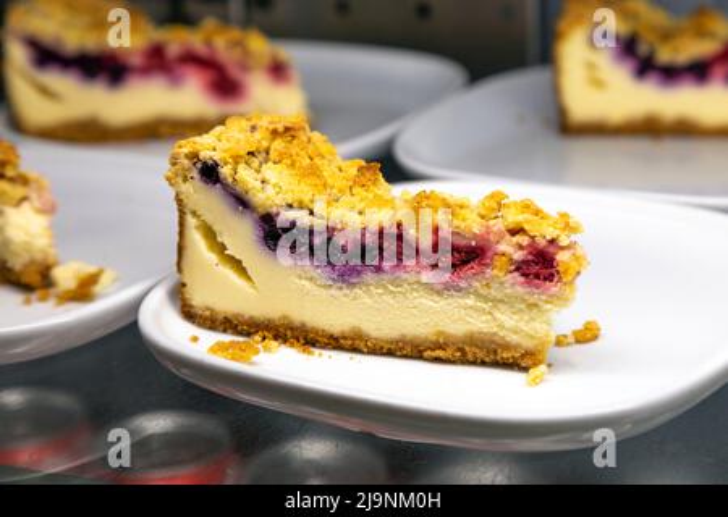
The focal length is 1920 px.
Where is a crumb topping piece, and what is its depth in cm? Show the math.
Pixel: (338, 183)
Edge pixels: (177, 144), (578, 231)
Size in the image = sqrt((578 - 177)^2 + (231 - 144)^2) = 410 px
Actual size ≈ 12.1 cm
Depth = focal length * actual size / size in the image = 1920 * 12.1 / 410 = 56.7 cm
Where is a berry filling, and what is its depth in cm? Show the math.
Pixel: (405, 252)
Edge pixels: (201, 178), (560, 278)
Size in the image = sqrt((560 - 201)^2 + (278 - 178)^2) = 373 px
Actual size ≈ 10.6 cm
Depth = focal length * actual size / size in the image = 1920 * 10.6 / 373 = 54.6 cm
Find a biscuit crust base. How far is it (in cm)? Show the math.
Pixel: (372, 344)
Edge pixels: (182, 312), (544, 361)
Size in the image = sqrt((544 - 182)^2 + (361 - 312)^2) = 365 px
Actual size ≈ 10.5 cm
Depth = focal length * actual size / size in the image = 1920 * 10.5 / 365 = 55.2 cm
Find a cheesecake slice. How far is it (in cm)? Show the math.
Pixel: (361, 252)
Edge pixels: (177, 204), (565, 304)
Size in the image = sqrt((565 - 177)^2 + (304 - 204)^2) = 401 px
Actual size ≈ 11.7 cm
Depth = focal length * actual size / size in the image = 1920 * 11.7 / 401 = 56.0 cm
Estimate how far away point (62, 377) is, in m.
0.57
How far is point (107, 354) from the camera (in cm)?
57.7
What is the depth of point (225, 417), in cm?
53.8
